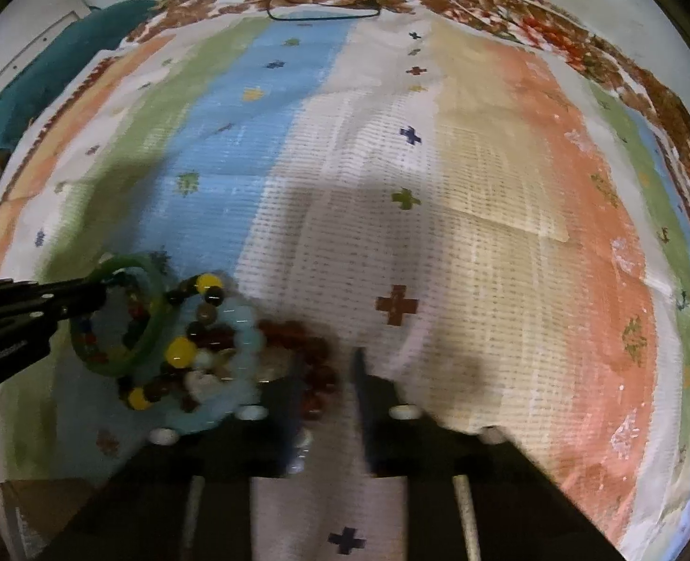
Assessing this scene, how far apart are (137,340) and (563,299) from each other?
246mm

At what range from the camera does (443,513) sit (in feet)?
0.134

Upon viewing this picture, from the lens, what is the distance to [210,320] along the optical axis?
11.7 centimetres

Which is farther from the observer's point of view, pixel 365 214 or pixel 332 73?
pixel 332 73

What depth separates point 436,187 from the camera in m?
0.158

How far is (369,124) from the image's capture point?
17.8 cm

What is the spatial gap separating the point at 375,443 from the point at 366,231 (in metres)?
0.105

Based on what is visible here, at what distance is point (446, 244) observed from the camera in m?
0.144

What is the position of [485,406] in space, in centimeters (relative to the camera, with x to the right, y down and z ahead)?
(6.7, 5.8, 11.5)

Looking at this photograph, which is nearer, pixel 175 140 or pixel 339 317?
pixel 339 317

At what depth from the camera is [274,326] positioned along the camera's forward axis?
0.424ft

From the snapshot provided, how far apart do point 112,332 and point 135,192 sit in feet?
0.358

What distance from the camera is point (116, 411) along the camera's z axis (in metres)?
0.112

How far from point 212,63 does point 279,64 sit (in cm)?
9.9

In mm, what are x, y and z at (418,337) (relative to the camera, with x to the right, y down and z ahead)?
(34, 26, 127)

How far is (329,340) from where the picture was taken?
0.419 ft

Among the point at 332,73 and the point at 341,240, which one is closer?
the point at 341,240

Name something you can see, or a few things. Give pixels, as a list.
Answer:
- dark red bead bracelet [318,359]
